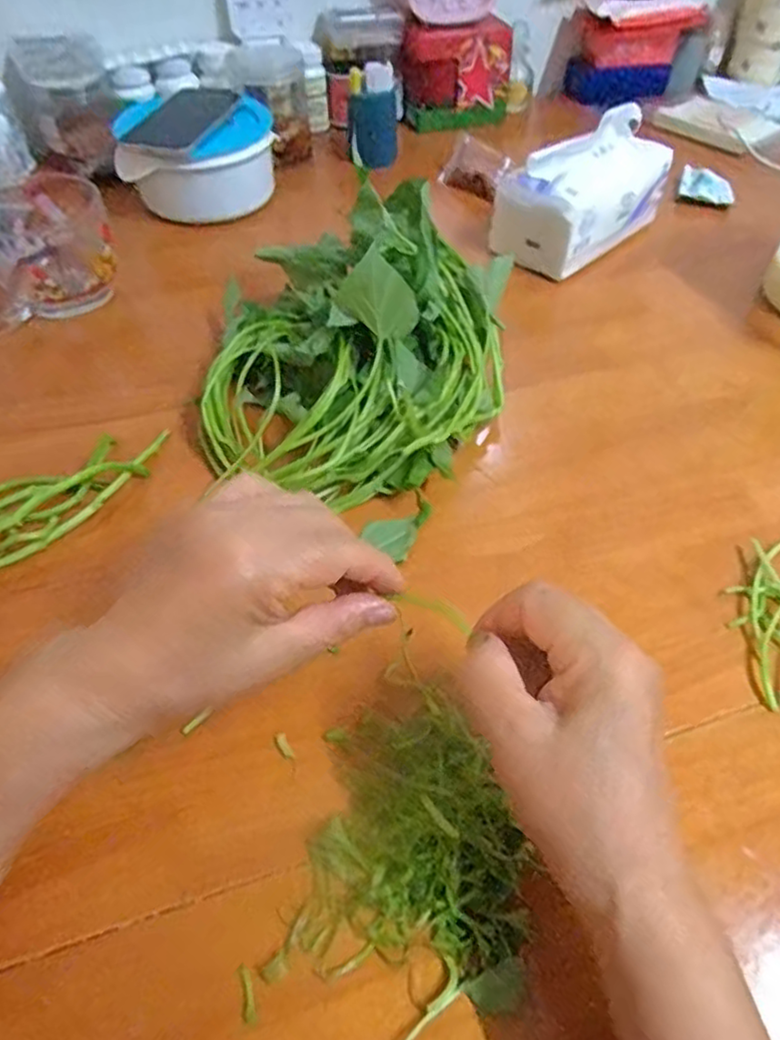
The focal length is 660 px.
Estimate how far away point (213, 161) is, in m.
0.669
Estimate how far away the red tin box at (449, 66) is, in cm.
84.8
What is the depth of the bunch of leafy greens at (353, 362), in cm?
45.9
